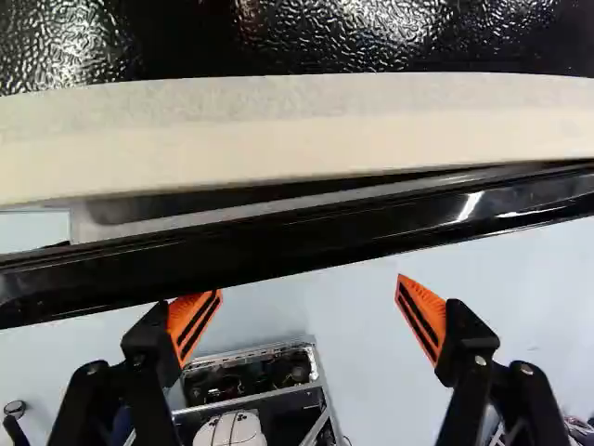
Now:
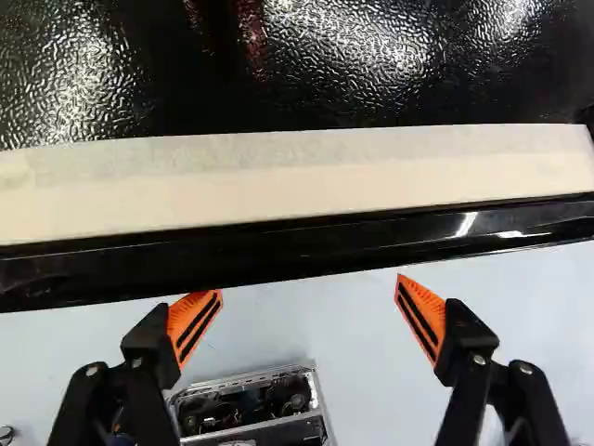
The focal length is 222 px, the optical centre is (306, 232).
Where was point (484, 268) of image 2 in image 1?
[486, 248]
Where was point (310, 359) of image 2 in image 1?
[310, 334]
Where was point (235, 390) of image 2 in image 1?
[238, 363]
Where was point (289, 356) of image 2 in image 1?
[289, 332]
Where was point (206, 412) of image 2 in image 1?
[211, 383]
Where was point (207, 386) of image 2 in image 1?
[211, 360]
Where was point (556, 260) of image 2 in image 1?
[559, 240]
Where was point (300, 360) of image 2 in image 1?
[300, 335]
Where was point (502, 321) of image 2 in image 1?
[500, 299]
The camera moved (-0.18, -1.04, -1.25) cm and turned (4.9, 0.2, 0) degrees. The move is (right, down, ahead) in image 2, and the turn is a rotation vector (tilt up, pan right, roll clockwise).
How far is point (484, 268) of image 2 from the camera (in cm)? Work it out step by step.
Same point in image 1: (486, 248)
Lens distortion: small
Without the rotation = (486, 248) rotated by (-4.9, -0.2, 0) degrees = (486, 267)
Parallax in x = 486 − 484 = 2 px, too small to triangulate
Depth ≈ 103.8 cm
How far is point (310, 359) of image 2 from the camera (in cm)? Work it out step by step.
Same point in image 1: (310, 334)
Lens distortion: small
Without the rotation = (310, 334) rotated by (-4.9, -0.2, 0) degrees = (309, 358)
Parallax in x = 309 − 310 = -1 px, too small to triangulate
Depth ≈ 92.9 cm
